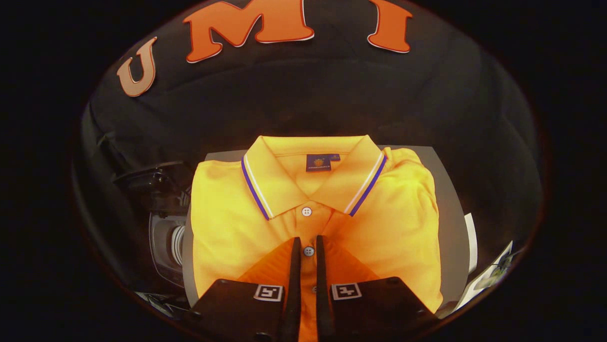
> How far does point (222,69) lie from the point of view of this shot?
35.6 centimetres.
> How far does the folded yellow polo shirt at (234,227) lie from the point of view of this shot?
14.7 centimetres.
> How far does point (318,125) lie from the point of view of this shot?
62.3 centimetres.
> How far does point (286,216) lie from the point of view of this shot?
15.9 centimetres.
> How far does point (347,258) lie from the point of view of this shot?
9.8 centimetres.
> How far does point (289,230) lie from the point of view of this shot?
15.1 centimetres.
